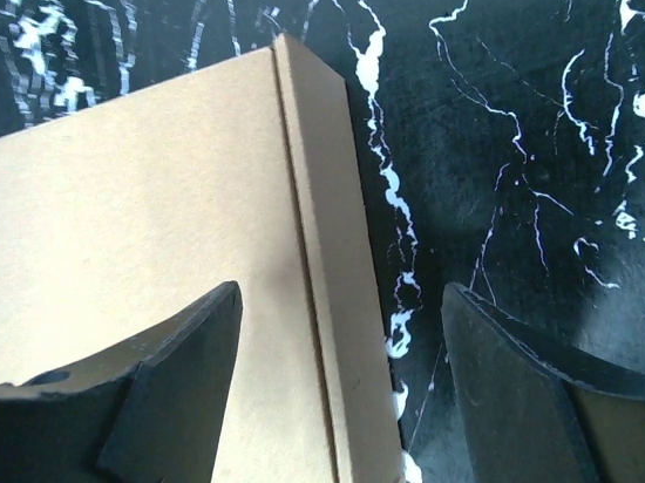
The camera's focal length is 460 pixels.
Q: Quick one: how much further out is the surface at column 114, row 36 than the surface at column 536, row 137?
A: 89 millimeters.
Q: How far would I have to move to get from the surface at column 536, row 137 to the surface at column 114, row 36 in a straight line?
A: 237 millimeters.
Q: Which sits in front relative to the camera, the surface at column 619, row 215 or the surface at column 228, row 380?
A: The surface at column 228, row 380.
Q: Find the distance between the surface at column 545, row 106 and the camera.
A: 177 millimeters.
